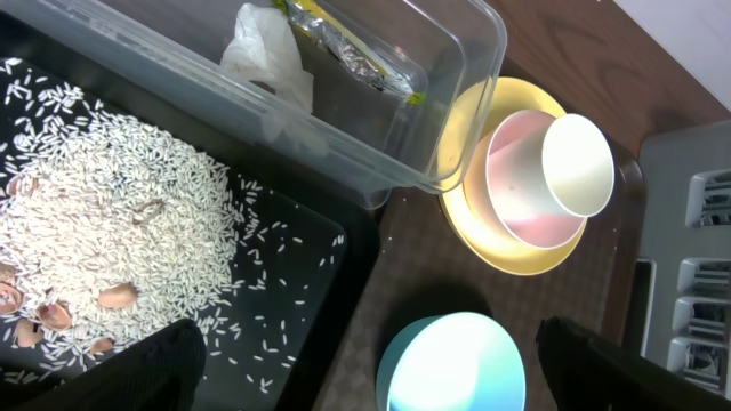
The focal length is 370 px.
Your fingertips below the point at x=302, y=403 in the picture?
no

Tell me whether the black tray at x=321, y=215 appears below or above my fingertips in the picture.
above

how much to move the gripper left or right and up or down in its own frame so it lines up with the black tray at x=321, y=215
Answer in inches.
left by 1.4 inches; down by 2.3 inches

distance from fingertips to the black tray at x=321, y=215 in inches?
7.7 inches

